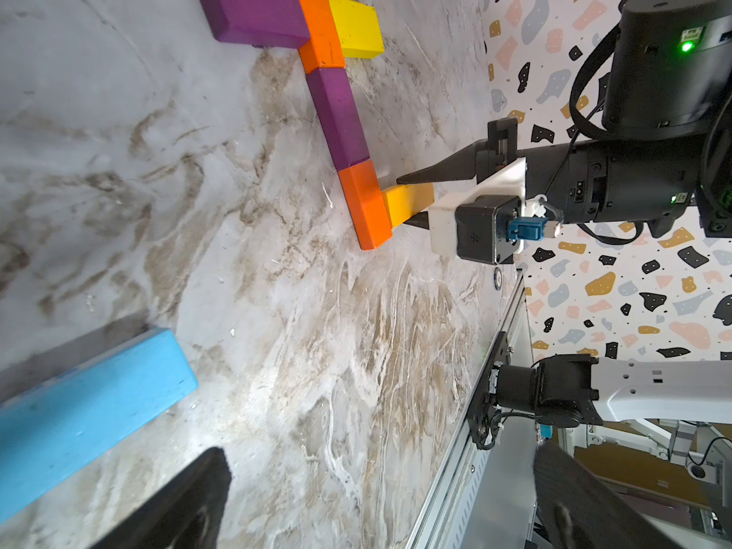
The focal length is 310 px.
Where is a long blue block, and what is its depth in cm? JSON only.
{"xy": [19, 449], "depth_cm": 9.5}
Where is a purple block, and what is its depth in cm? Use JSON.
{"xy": [327, 81], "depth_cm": 20.8}
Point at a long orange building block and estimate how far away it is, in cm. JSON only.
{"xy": [321, 54], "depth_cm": 20.2}
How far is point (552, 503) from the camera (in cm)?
8.2
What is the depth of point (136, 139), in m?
0.13
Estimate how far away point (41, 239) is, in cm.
11.0
